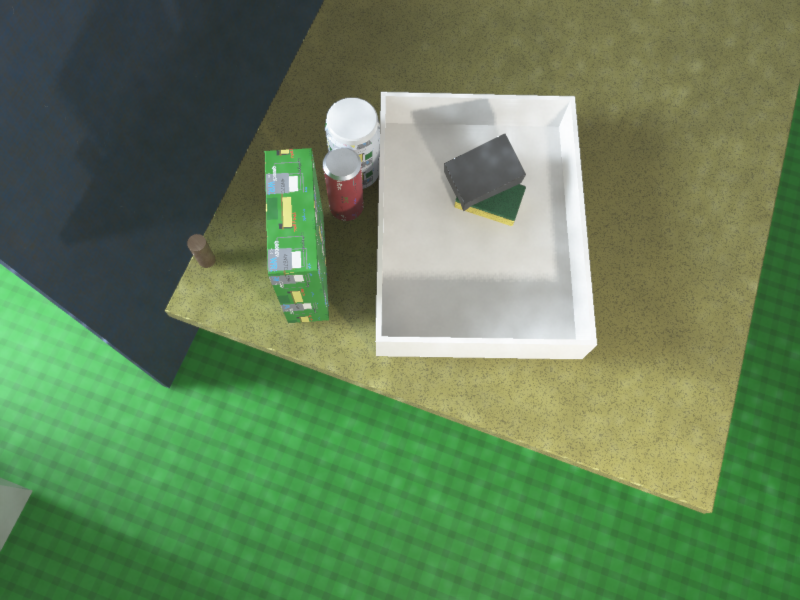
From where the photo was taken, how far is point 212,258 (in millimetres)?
1040

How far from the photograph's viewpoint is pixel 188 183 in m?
1.599

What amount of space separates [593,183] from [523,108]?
0.164 meters

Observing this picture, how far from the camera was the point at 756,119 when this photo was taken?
3.827 feet

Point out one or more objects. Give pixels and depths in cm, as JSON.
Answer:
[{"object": "box", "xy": [296, 235], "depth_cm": 86.0}, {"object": "can", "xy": [344, 183], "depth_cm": 96.9}]

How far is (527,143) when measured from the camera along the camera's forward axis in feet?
3.728

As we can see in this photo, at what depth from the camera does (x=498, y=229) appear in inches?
42.62

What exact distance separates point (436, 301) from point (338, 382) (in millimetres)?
951

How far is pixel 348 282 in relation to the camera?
105.0 cm

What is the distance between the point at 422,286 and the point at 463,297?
0.063m

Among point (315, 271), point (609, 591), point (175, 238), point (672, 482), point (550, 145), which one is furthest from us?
point (609, 591)

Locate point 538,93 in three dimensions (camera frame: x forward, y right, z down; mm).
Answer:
(1173, 233, -347)

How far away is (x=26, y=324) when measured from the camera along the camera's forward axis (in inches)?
77.52

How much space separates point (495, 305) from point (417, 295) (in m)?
0.117

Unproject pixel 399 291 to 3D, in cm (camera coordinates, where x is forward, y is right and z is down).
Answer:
(104.4, -0.1, -1.3)

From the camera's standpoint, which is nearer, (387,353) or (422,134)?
(387,353)

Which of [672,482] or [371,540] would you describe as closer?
[672,482]

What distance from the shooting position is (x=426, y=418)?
1.908m
